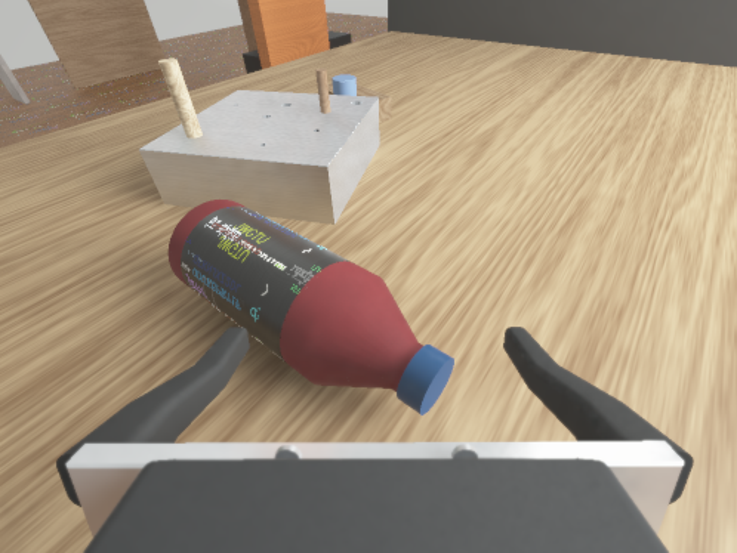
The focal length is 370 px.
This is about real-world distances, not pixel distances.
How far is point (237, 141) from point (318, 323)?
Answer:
238 mm
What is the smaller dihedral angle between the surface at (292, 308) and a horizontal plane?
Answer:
39 degrees
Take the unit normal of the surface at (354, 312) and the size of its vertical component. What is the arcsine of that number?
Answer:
59 degrees
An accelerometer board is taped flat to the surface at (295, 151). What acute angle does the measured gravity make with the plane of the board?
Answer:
90 degrees
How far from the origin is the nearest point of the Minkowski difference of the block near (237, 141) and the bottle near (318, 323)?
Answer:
54 mm
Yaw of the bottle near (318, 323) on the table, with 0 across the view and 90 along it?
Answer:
40 degrees
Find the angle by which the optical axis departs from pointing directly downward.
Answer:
47 degrees
